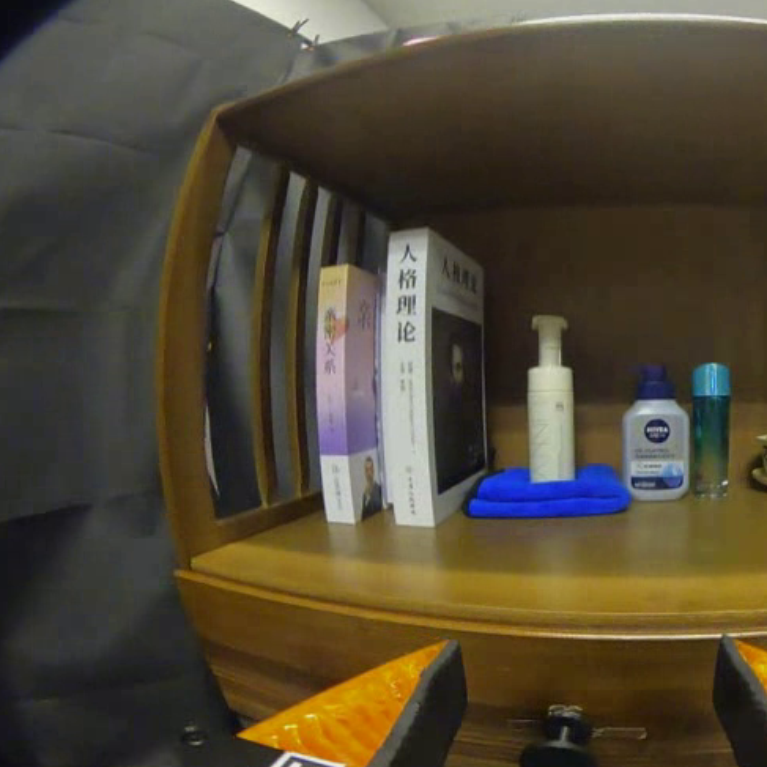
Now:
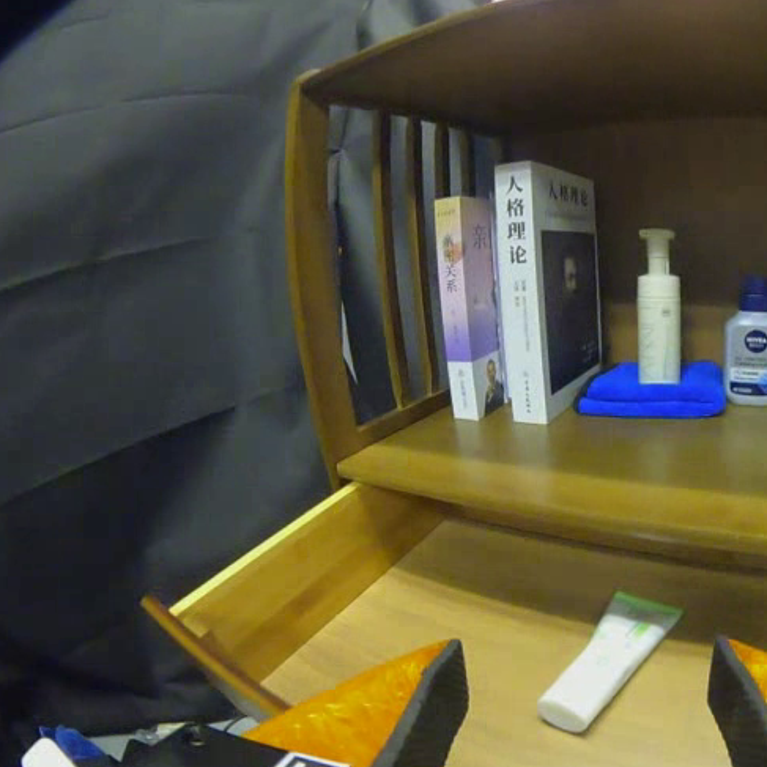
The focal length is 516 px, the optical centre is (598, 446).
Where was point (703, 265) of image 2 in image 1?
[592, 362]
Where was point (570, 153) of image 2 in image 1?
[462, 236]
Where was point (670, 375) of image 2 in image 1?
[565, 474]
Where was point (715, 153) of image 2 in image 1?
[604, 244]
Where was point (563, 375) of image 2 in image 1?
[448, 477]
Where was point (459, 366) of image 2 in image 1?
[333, 460]
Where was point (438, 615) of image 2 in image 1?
hidden
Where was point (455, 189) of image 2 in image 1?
[343, 262]
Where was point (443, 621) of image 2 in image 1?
hidden
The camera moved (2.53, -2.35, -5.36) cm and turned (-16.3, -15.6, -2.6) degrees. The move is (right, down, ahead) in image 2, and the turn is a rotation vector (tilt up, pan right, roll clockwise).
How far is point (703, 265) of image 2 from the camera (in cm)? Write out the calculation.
Match in image 1: (592, 362)
Lens distortion: too large to triangulate
Depth by eye ≈ 55.2 cm
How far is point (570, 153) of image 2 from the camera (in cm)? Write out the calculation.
Match in image 1: (462, 236)
Lens distortion: too large to triangulate
Depth by eye ≈ 53.9 cm
